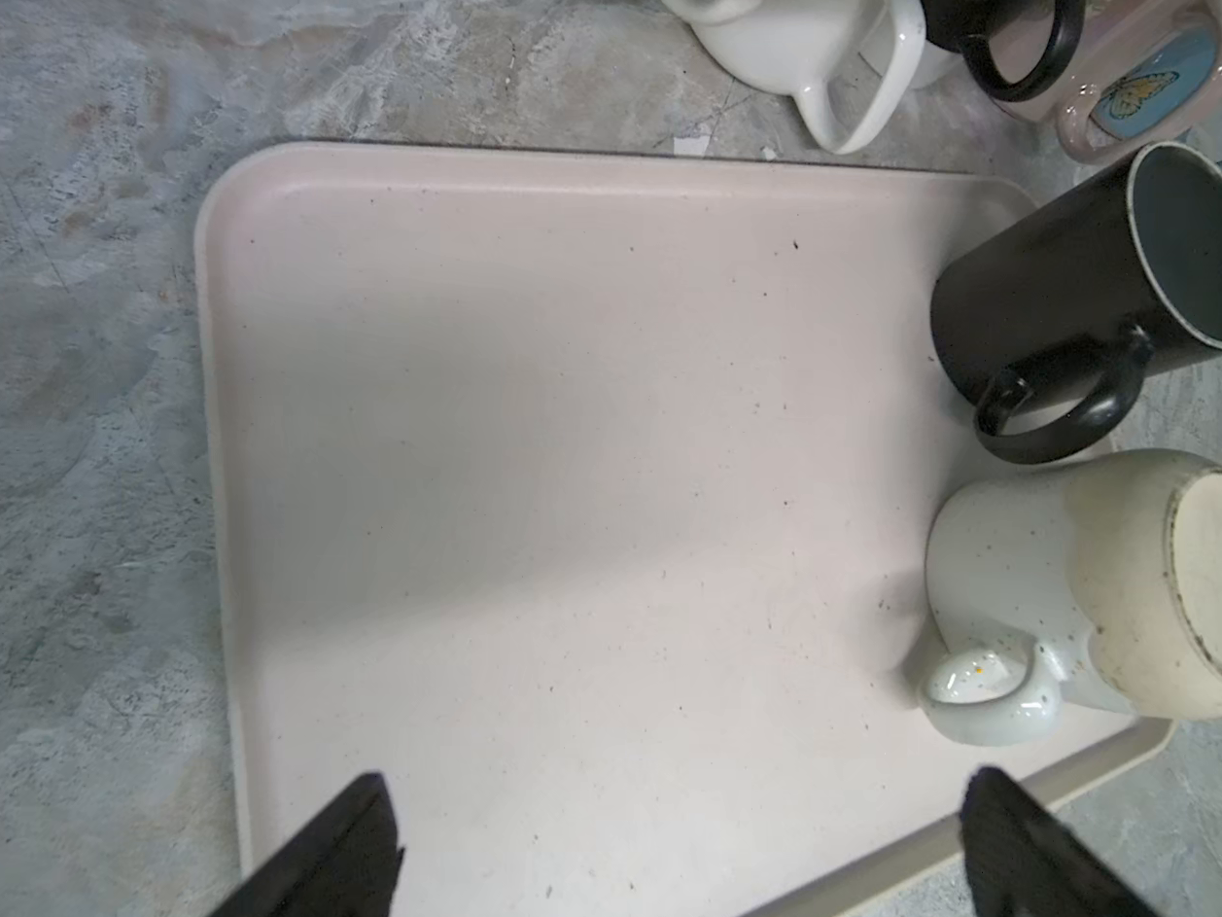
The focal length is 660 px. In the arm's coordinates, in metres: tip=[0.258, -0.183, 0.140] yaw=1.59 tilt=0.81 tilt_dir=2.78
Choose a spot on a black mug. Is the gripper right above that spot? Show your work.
Black mug: pixel (1120, 289)
Going straight down, the gripper lands at: (524, 704)
Offset right in the picture ≈ 0.192 m
Offset up in the picture ≈ 0.129 m
Picture right, in the arm's axes = (cos(yaw), sin(yaw)) = (cos(1.59), sin(1.59)) = (-0.019, 1.000)
Picture up, in the arm's axes = (-sin(yaw), cos(yaw)) = (-1.000, -0.019)
Move = offset right * picture right + offset up * picture up = 0.192 * (-0.019, 1.000) + 0.129 * (-1.000, -0.019) = (-0.133, 0.190) m
Target = tip + move = (0.258, -0.183) + (-0.133, 0.190) = (0.125, 0.007) m
Length of the move = sqrt((-0.133)^2 + 0.190^2) = 0.232 m
Lined up (within 0.02 m)? 0.232 >= 0.02, so no
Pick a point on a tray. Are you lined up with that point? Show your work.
Tray: pixel (595, 446)
Going straight down, the gripper lands at: (524, 704)
Offset right in the picture ≈ 0.022 m
Offset up in the picture ≈ 0.081 m
Picture right, in the arm's axes = (cos(yaw), sin(yaw)) = (cos(1.59), sin(1.59)) = (-0.019, 1.000)
Picture up, in the arm's axes = (-sin(yaw), cos(yaw)) = (-1.000, -0.019)
Move = offset right * picture right + offset up * picture up = 0.022 * (-0.019, 1.000) + 0.081 * (-1.000, -0.019) = (-0.081, 0.020) m
Target = tip + move = (0.258, -0.183) + (-0.081, 0.020) = (0.177, -0.163) m
Length of the move = sqrt((-0.081)^2 + 0.020^2) = 0.083 m
Lined up (within 0.02 m)? 0.083 >= 0.02, so no
